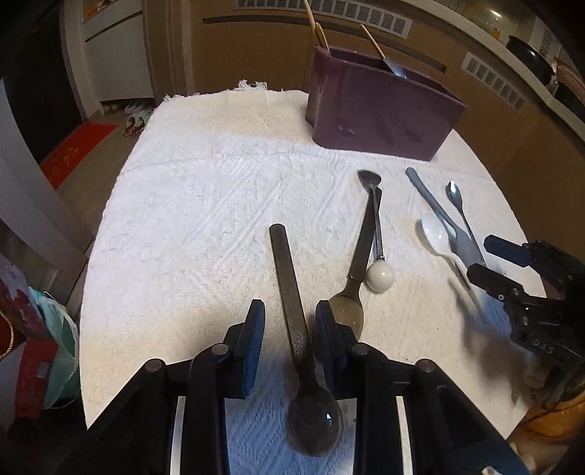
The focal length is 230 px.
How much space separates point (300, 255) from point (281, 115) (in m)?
0.20

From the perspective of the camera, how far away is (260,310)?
0.11 metres

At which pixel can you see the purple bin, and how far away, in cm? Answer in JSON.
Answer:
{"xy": [380, 110], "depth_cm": 18.5}

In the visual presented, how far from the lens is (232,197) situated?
0.18m

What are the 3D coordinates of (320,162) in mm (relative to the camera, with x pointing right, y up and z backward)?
(29, 87, -216)

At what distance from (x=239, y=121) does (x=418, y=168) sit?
23.2 cm

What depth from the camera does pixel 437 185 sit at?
0.23m

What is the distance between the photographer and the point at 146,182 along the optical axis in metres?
0.18

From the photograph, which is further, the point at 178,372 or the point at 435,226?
the point at 435,226

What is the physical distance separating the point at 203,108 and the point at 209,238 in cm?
21.9

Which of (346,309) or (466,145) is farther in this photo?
(466,145)

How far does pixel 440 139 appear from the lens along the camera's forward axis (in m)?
0.22

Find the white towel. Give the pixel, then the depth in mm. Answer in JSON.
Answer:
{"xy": [205, 205], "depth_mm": 176}

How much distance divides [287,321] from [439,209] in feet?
0.65

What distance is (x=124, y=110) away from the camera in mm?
1143

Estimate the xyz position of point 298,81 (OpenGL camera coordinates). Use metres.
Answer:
(0.026, 0.608, -0.654)

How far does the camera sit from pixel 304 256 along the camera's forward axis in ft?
0.54

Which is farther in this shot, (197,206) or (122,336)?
(197,206)

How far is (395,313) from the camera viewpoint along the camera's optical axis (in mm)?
150

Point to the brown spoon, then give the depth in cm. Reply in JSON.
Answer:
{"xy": [355, 278], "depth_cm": 15.7}

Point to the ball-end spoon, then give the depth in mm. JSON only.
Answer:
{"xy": [377, 234], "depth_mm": 178}
